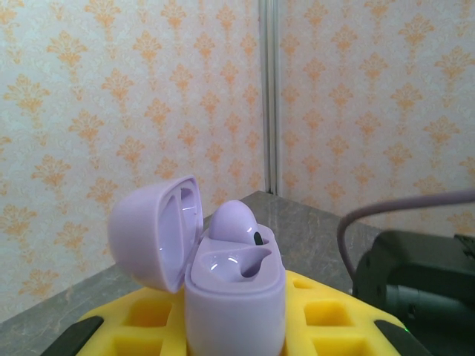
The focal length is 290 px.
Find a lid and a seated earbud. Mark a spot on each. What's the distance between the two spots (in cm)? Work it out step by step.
Lid: pixel (156, 224), depth ≈ 5.5 cm
Seated earbud: pixel (233, 222), depth ≈ 7.5 cm
Offset across the image ≈ 1.5 cm
Depth offset = 7.5 - 5.5 = 2.0 cm
Total distance = √(offset across the image² + depth offset²) = √(1.5² + 2.0²) = 2.5 cm
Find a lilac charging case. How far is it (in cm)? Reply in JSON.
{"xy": [234, 302], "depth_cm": 5.0}
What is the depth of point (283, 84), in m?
0.79
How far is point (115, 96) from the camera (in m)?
0.53
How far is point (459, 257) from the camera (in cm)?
16.3
